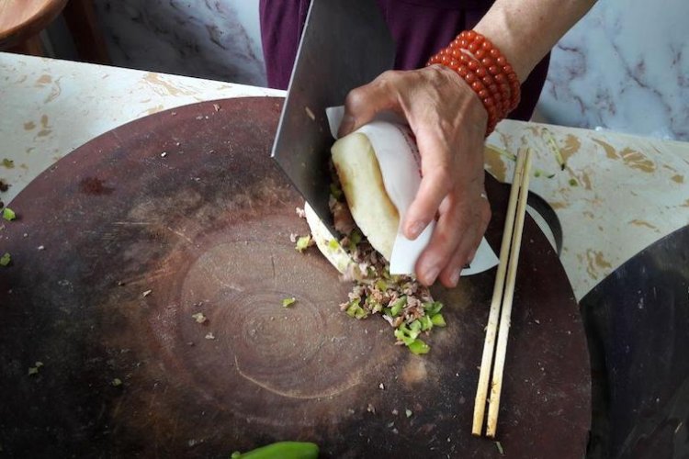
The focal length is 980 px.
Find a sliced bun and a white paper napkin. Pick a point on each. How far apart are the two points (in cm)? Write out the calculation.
Sliced bun: at (366, 191), depth ≈ 71.9 cm
White paper napkin: at (404, 187), depth ≈ 72.3 cm
Offset across the image ≈ 2.9 cm
Depth offset = 72.3 - 71.9 = 0.4 cm
Distance = √(offset across the image² + depth offset²) = √(2.9² + 0.4²) = 2.9 cm
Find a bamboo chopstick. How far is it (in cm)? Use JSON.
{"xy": [499, 298], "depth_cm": 75.1}
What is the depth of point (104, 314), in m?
0.72
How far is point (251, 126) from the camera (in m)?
0.84
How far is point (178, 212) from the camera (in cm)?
78.5
